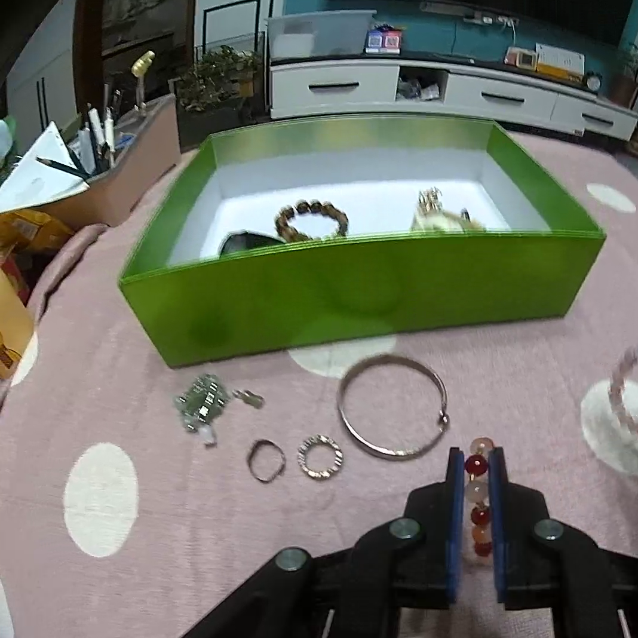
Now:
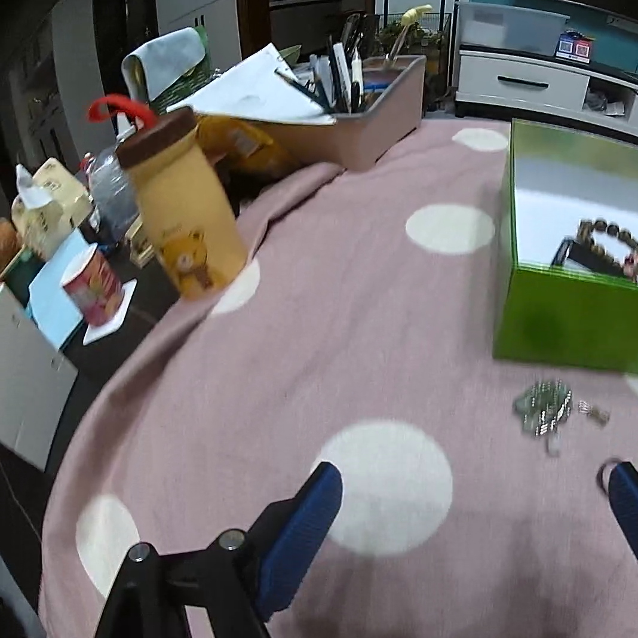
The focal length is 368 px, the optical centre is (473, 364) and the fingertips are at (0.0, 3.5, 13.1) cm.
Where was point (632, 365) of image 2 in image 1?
[306, 336]
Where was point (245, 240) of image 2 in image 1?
[32, 317]
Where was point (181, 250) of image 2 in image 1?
out of view
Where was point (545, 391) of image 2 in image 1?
[193, 387]
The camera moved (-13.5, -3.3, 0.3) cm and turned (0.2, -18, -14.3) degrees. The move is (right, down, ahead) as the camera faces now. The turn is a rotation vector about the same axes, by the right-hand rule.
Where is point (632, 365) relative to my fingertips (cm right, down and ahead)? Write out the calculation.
Same point in image 1: (306, 336)
Lens distortion: too large to triangulate
Estimated depth ~ 21.1 cm
Right of the camera ~ 9.8 cm
Down from the camera ~ 0.1 cm
Offset = (right, down, depth) - fingertips = (9.8, 0.1, 21.1) - (0.0, 3.5, 13.1) = (9.8, -3.4, 8.0) cm
Between the fingers? no
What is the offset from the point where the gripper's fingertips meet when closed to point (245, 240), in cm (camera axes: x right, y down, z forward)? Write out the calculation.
Same point in image 1: (32, 317)
Lens distortion: too large to triangulate
Estimated depth ~ 25.0 cm
Right of the camera ~ -18.9 cm
Down from the camera ~ -10.3 cm
Offset = (right, down, depth) - fingertips = (-18.9, -10.3, 25.0) - (0.0, 3.5, 13.1) = (-18.9, -13.8, 11.9) cm
Between the fingers? no
